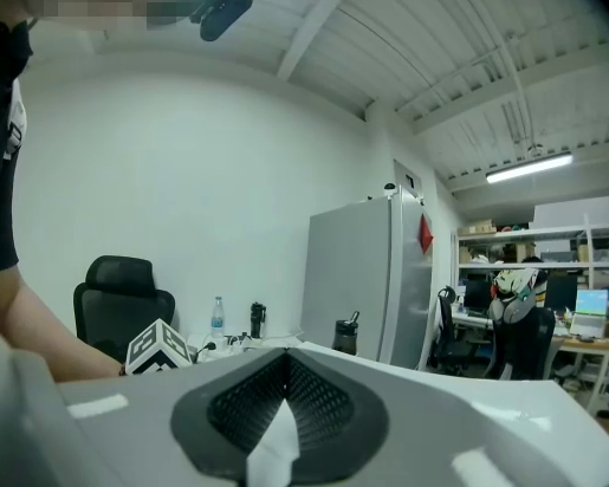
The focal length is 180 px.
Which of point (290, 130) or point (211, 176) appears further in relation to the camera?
point (290, 130)

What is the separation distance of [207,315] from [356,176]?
1.492 meters

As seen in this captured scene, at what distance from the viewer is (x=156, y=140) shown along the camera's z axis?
77.7 cm

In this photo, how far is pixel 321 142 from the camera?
132.6cm

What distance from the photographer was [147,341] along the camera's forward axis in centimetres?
15.5

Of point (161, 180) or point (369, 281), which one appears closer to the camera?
point (369, 281)

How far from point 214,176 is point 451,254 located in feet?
10.579

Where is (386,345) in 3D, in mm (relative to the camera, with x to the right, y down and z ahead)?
(313, 376, 580)

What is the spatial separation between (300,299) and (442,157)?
9.434 feet

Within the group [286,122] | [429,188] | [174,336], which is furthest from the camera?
[429,188]

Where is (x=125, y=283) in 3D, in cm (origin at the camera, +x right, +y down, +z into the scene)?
(-82.7, 16.7, 58.8)

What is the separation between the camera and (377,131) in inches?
59.67

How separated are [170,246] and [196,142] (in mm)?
635

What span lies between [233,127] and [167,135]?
0.413 m

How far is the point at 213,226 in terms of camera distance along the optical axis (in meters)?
0.900

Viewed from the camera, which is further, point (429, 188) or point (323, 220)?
point (429, 188)

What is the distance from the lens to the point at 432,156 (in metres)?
2.254

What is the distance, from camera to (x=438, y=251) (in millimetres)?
1688

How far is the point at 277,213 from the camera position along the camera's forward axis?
1.089 metres

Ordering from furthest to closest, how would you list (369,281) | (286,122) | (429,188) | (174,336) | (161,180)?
(429,188), (286,122), (161,180), (369,281), (174,336)

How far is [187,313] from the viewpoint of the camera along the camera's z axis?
2.563 feet

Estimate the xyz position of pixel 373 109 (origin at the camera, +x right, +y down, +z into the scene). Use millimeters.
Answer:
(716, -1383, 1585)

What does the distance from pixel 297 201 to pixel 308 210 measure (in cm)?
9.6
